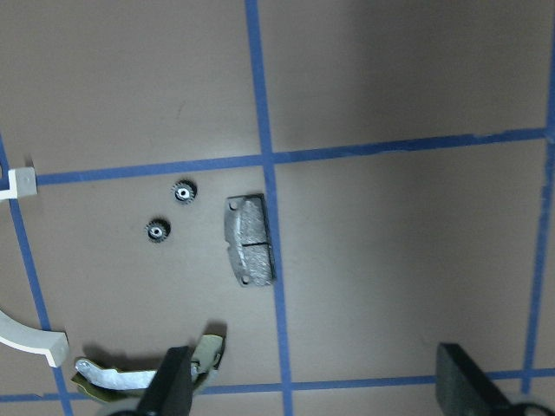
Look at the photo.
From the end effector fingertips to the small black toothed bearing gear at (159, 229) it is 24.6 centimetres.
